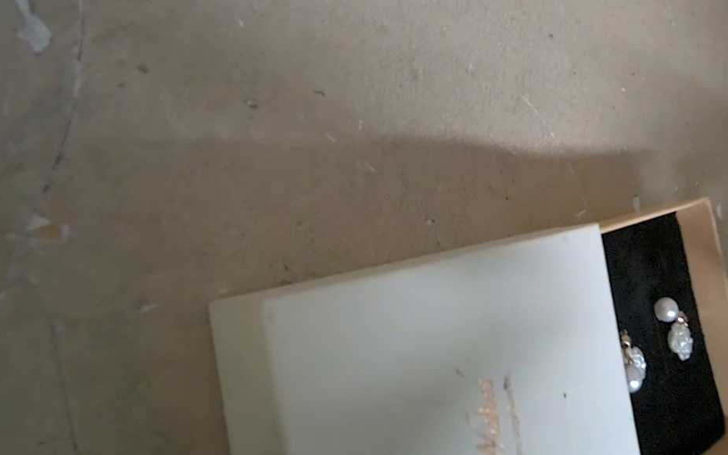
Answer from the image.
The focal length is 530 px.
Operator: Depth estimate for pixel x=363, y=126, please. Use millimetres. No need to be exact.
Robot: 147 mm
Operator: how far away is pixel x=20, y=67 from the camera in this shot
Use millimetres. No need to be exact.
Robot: 118 mm
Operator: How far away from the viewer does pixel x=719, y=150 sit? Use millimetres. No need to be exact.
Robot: 236 mm
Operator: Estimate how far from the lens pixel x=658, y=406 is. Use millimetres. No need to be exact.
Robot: 160 mm
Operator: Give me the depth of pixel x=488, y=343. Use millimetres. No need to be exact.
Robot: 113 mm
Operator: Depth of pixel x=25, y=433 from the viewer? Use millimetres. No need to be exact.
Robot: 112 mm
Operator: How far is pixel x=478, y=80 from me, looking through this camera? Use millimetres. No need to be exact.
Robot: 167 mm
